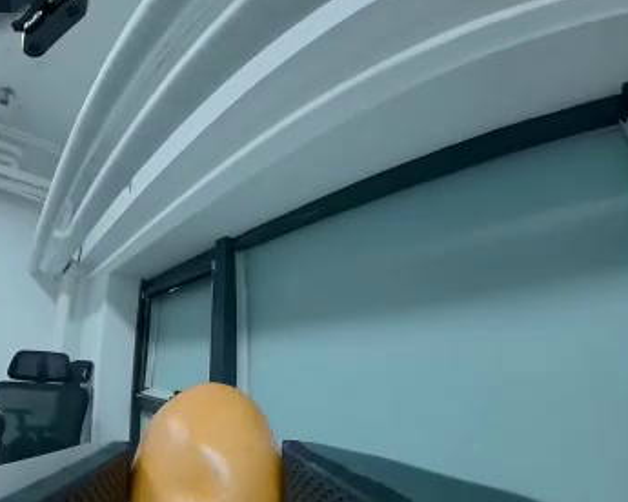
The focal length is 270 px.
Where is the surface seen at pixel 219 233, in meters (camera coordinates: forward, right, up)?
(1.296, -0.449, 0.095)

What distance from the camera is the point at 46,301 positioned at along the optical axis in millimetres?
1671

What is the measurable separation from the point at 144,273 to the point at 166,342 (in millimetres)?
528

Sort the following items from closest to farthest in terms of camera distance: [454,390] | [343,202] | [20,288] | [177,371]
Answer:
1. [454,390]
2. [343,202]
3. [177,371]
4. [20,288]

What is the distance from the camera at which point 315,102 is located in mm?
907

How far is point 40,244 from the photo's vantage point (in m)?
1.321

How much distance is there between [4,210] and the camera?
5.042 feet

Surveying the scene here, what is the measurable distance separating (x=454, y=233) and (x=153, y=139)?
43.17 inches

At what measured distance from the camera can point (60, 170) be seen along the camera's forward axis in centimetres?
90.7

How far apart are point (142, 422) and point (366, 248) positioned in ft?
5.697

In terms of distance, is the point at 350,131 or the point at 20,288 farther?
the point at 20,288

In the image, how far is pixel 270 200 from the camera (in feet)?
3.631

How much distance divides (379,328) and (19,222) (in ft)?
10.022

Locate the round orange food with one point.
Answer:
(204, 488)

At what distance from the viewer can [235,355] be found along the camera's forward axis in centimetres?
114.4

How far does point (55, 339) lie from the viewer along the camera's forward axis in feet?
4.884

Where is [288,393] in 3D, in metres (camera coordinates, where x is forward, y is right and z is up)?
(0.994, -0.073, -0.552)

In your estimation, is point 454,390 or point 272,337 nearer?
point 454,390
